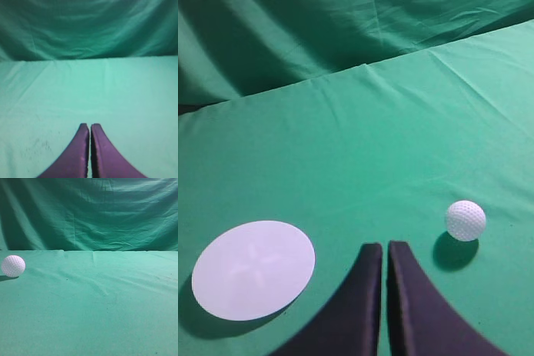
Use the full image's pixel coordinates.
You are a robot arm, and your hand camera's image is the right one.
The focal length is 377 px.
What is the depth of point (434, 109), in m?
0.591
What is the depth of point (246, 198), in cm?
48.5
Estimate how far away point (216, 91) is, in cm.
70.7
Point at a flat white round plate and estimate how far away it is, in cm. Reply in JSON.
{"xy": [253, 268], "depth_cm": 38.7}
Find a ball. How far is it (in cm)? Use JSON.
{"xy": [466, 220], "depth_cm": 36.1}
